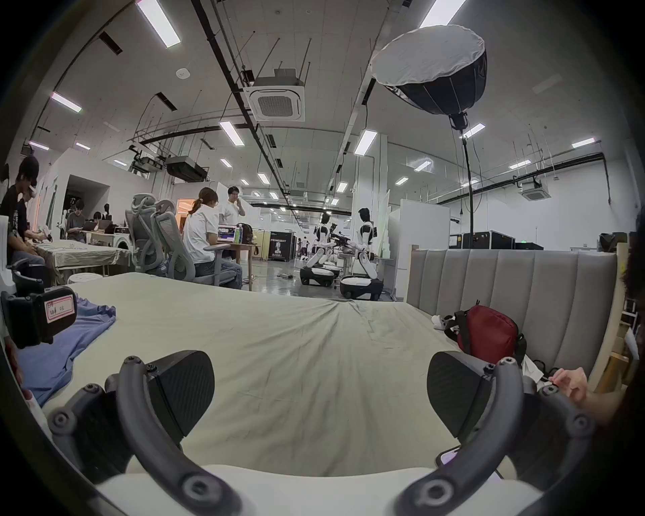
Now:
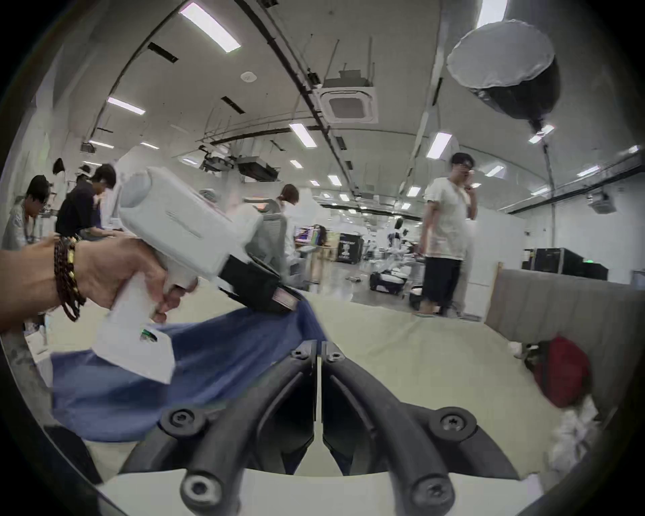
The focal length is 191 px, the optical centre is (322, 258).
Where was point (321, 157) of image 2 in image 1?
[250, 155]
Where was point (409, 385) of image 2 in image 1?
[311, 361]
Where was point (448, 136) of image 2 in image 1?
[374, 134]
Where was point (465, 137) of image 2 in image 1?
[394, 134]
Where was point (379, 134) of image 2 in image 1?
[309, 132]
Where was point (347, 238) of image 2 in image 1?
[278, 236]
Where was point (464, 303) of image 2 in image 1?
[395, 288]
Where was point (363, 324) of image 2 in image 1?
[276, 312]
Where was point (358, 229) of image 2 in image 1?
[290, 226]
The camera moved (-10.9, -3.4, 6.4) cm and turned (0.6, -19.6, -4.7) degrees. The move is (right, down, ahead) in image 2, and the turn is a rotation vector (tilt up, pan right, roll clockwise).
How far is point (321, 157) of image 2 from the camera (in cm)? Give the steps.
Same point in image 1: (250, 155)
Lens distortion: too large to triangulate
Depth ≈ 720.5 cm
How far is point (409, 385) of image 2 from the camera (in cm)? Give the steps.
Same point in image 1: (311, 361)
Lens distortion: too large to triangulate
Depth ≈ 36.9 cm
